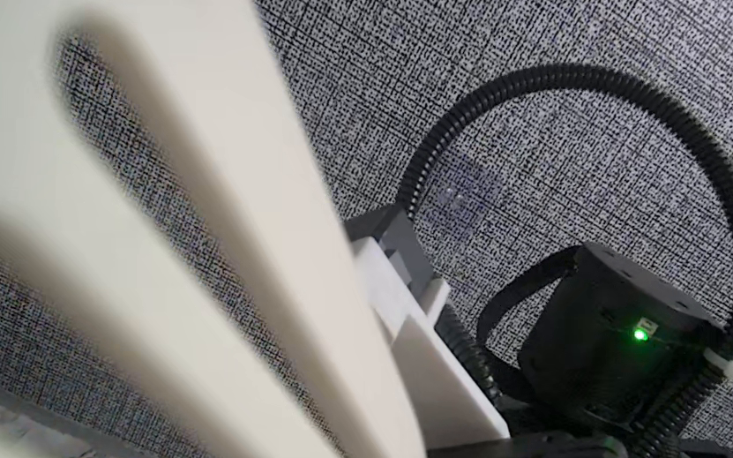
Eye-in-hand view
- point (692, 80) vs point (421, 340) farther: point (692, 80)
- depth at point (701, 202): 516 mm
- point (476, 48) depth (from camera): 488 mm
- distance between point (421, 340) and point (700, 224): 441 mm
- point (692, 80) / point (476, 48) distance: 181 mm
